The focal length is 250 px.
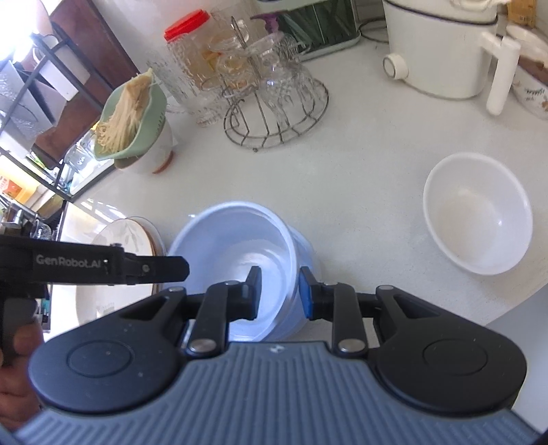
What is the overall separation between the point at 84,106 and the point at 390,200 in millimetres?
573

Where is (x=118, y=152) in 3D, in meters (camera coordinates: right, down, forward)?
(-0.224, -0.081, 0.299)

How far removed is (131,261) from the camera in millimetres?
121

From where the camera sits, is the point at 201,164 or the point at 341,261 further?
the point at 201,164

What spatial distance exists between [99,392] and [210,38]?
0.451 metres

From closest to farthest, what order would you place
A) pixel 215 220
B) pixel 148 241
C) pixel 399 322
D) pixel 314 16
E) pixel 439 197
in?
pixel 399 322
pixel 215 220
pixel 439 197
pixel 148 241
pixel 314 16

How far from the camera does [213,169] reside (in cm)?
35.2

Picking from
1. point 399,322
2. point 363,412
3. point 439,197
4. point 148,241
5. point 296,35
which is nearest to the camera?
point 363,412

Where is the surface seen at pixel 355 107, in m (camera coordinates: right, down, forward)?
(0.108, -0.142, 0.320)

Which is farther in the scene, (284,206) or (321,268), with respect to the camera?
(284,206)

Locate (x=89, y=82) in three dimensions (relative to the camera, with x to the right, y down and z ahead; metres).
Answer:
(-0.356, -0.241, 0.336)

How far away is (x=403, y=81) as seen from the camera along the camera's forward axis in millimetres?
315

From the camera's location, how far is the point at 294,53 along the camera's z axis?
0.872ft

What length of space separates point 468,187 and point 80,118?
679 mm

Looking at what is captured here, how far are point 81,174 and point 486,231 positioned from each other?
78.3 cm

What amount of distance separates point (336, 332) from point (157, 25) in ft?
1.855

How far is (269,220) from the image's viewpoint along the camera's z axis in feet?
0.530

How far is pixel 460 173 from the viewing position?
7.89 inches

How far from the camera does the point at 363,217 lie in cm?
24.9

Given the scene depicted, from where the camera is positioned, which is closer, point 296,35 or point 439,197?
point 439,197

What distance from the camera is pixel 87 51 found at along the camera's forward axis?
308 mm

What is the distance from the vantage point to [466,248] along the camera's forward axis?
0.195m

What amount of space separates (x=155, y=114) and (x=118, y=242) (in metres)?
0.195
